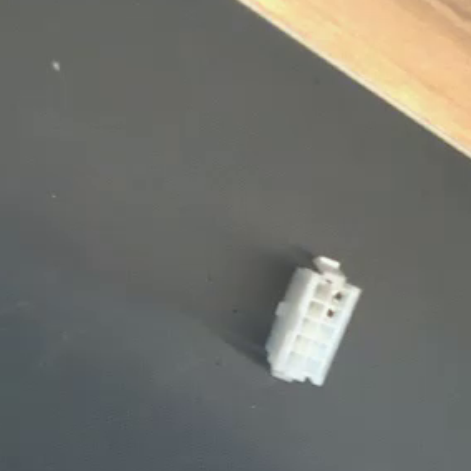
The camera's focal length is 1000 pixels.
To move the white terminal toward the frame edge it is already nearest, should the wrist yaw left or right? left
If the white terminal slid sideways at a constant speed, which way, left or right, would get it out of the photo sooner? right
